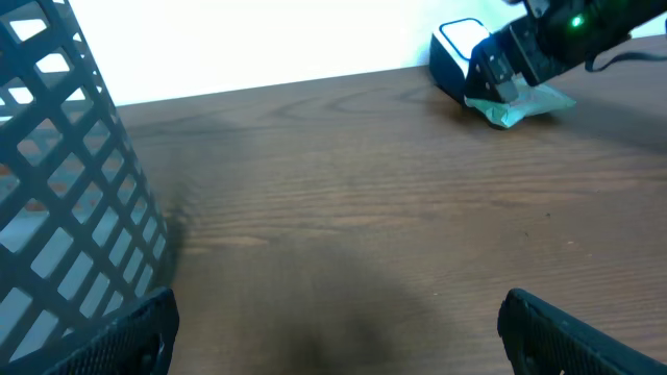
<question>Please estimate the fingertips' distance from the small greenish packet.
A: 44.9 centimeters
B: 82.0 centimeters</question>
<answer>A</answer>
